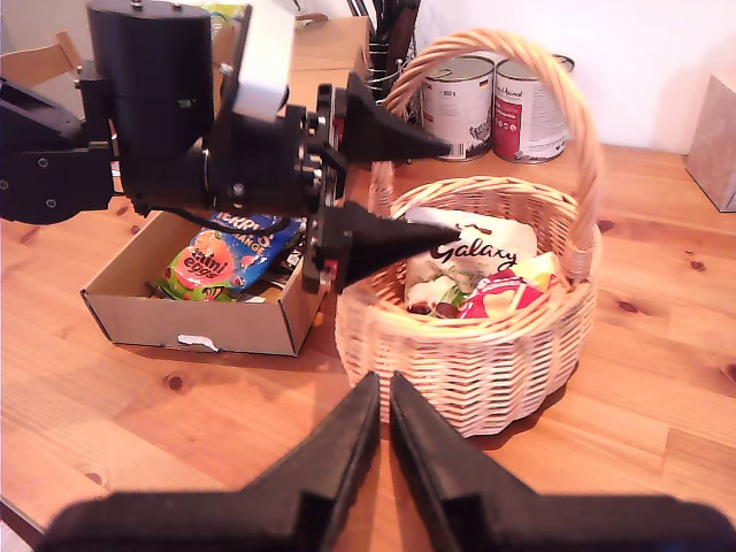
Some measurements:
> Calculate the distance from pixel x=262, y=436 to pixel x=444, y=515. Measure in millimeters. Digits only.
366
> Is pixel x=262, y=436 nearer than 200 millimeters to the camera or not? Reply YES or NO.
NO.
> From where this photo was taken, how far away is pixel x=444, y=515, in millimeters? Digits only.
71
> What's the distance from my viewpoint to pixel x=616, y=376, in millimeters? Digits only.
424
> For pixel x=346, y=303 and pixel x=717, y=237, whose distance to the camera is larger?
pixel x=717, y=237
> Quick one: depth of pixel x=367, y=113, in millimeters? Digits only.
347
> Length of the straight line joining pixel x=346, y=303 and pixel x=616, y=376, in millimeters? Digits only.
236
